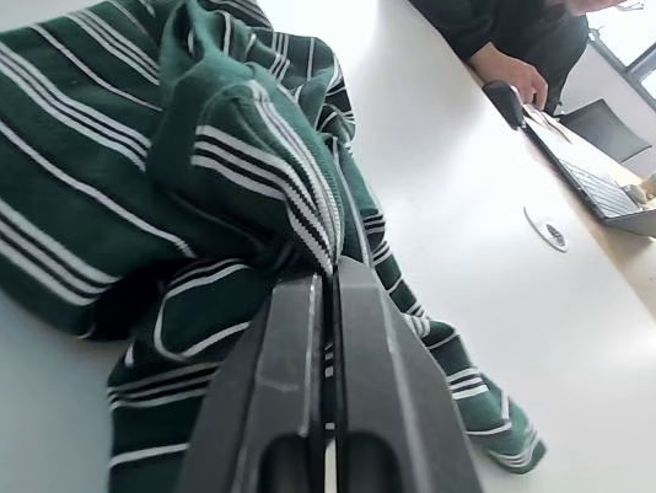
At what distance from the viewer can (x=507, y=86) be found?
707 mm

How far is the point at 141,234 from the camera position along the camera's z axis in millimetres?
92

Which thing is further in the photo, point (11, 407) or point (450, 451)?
point (11, 407)

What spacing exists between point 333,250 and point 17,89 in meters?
0.101

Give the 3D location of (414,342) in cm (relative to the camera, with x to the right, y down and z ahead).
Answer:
(1.4, 1.6, 6.1)

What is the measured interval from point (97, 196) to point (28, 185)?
16 millimetres

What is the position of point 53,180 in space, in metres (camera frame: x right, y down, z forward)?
(-0.069, -0.017, 0.093)

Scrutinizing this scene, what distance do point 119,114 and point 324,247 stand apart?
0.085 metres

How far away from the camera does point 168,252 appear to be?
0.304 feet

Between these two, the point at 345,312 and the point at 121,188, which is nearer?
the point at 345,312

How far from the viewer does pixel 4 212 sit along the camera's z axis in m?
0.087

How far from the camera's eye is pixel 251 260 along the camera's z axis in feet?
0.305

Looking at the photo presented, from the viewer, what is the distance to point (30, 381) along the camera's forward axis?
3.81 inches

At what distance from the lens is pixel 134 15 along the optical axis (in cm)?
17.4

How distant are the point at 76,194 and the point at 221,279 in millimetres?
43

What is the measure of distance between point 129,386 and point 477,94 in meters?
0.697

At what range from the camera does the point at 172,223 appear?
0.096m

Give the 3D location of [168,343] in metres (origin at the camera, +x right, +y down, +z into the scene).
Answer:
(-0.036, 0.022, 0.084)

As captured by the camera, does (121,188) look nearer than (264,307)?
No

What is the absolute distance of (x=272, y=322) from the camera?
0.064 meters

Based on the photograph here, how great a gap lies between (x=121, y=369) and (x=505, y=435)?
0.149 m
